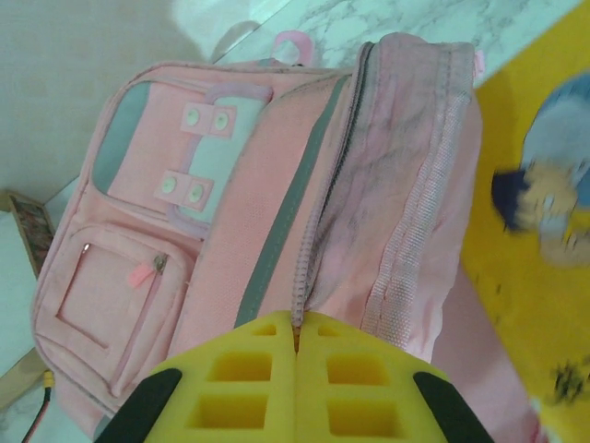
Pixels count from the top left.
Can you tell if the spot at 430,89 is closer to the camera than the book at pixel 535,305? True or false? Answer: true
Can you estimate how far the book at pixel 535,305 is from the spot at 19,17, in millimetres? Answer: approx. 460 mm
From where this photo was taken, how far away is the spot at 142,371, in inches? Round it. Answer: approx. 11 in
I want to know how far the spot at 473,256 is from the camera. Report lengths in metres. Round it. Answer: approx. 0.21 m
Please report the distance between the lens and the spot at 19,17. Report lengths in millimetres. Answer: approx. 329 mm
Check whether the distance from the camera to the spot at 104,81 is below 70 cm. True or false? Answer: true
